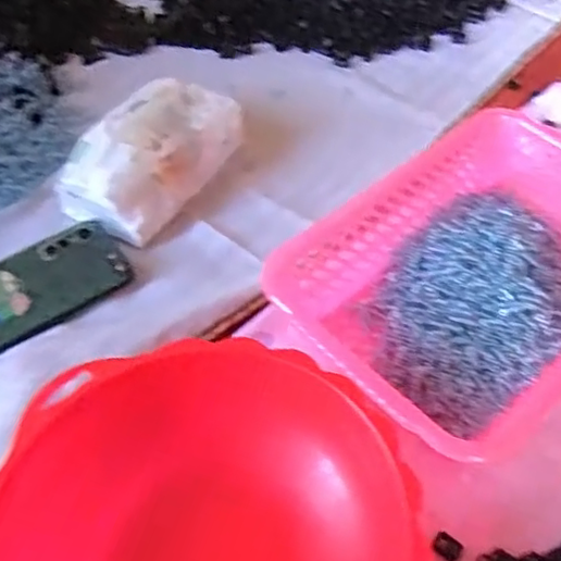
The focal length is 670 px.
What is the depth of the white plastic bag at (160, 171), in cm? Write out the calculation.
Edges: (79, 221), (211, 90)
Physical size ≈ 16.9 cm
Size in the image = √((211 − 79)² + (221 − 90)²) = 186 px
Depth = focal length × physical size / size in the image = 670 × 16.9 / 186 = 60.9 cm
